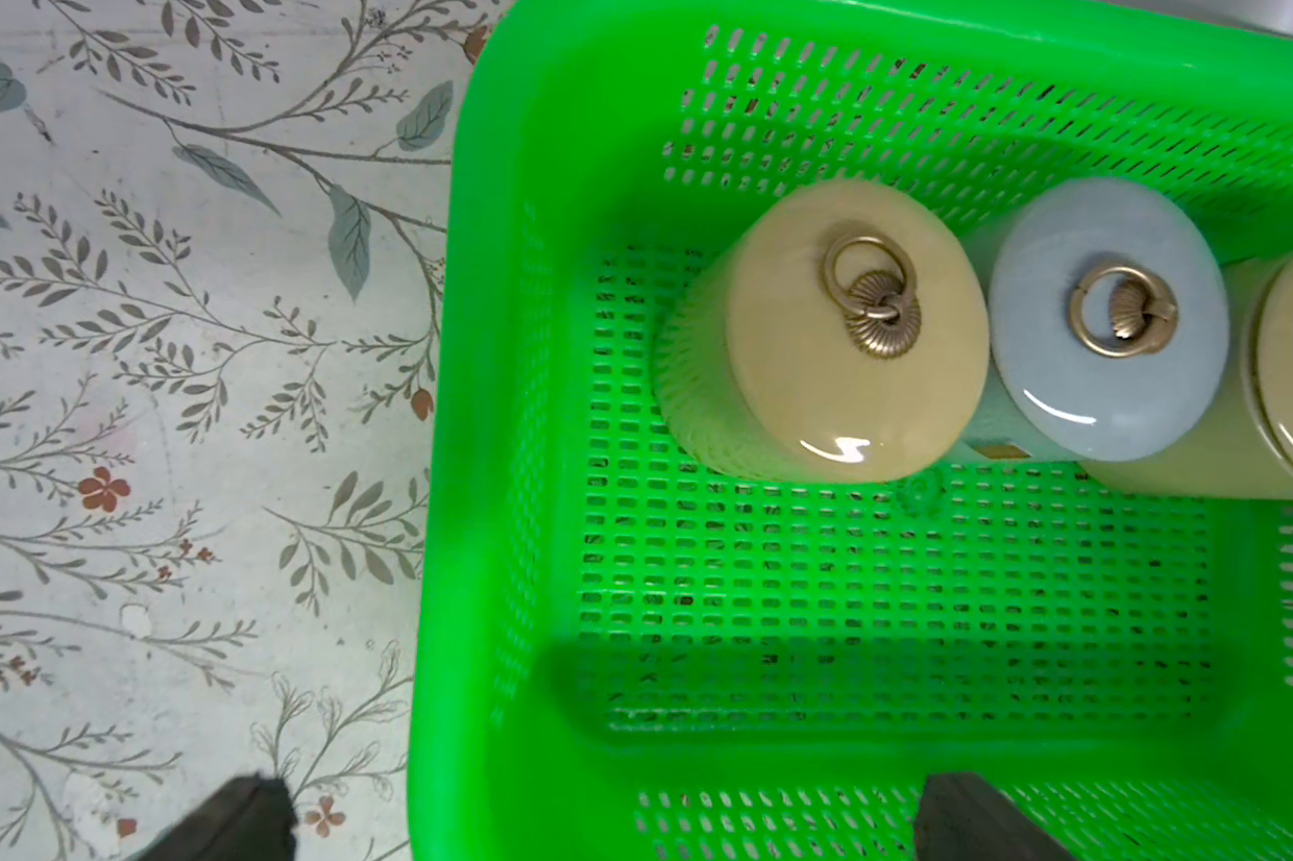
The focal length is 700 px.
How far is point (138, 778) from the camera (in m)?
0.23
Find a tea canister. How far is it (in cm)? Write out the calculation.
Location: (821, 346)
Edge pixels: (816, 480), (826, 183)
Size in pixels = sqrt((826 - 816)^2 + (480 - 183)^2) = 297 px
Physical size ≈ 7.5 cm
Depth = focal length * physical size / size in pixels = 700 * 7.5 / 297 = 17.7 cm
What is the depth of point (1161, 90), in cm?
21.3
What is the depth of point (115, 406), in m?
0.24
